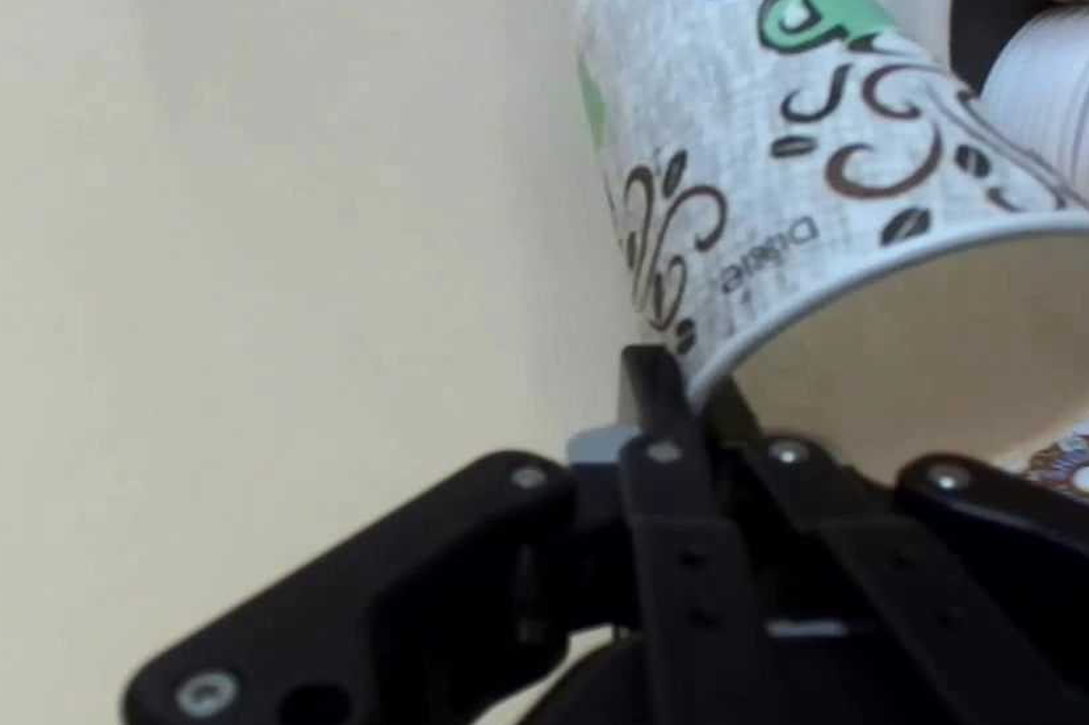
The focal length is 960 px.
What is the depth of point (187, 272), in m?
0.276
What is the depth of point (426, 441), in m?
0.316
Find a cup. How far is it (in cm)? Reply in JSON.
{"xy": [762, 120], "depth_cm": 15.6}
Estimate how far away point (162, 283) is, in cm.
27.4
